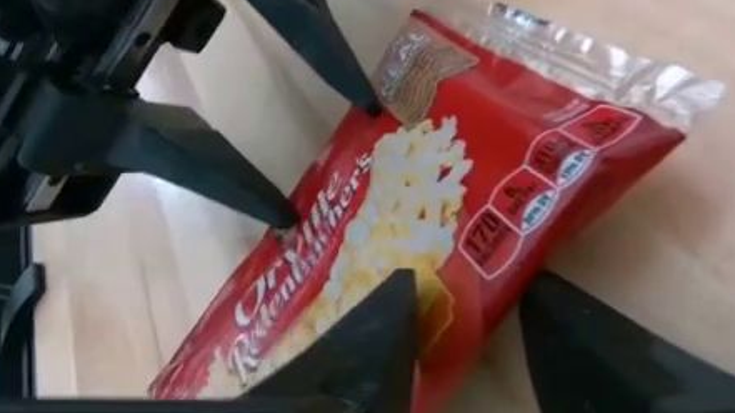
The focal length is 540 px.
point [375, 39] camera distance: 0.187 m
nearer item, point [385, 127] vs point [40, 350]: point [385, 127]
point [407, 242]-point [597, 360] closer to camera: point [597, 360]
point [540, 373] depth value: 0.090 m
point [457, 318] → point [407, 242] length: 0.025 m
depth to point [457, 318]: 0.105 m
